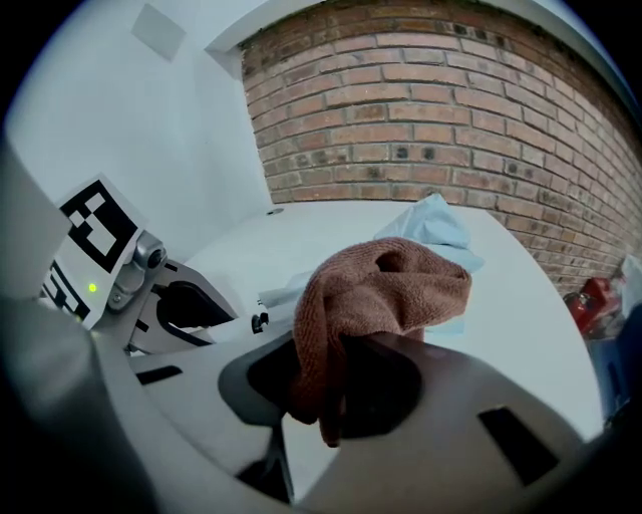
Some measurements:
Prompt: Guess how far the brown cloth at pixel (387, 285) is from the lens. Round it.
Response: 0.10 m

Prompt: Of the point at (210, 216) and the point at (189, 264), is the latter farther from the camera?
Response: No

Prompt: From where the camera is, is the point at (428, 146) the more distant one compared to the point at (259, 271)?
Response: Yes

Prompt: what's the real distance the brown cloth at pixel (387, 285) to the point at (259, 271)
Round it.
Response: 0.23 m

